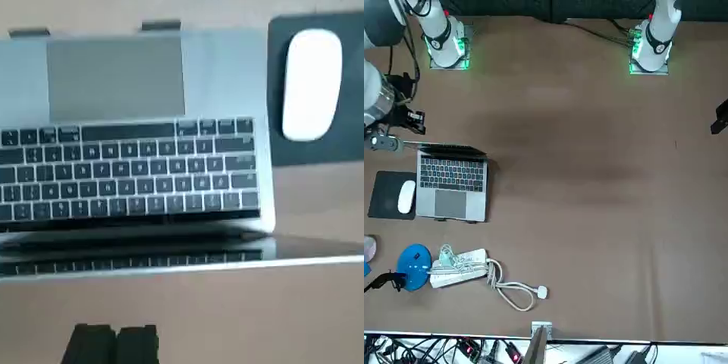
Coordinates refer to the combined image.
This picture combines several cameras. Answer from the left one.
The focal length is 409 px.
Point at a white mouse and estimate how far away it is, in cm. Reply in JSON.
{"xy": [311, 83], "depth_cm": 42.4}
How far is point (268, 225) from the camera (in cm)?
40.5
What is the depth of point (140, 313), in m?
0.54
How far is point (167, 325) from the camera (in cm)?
54.5
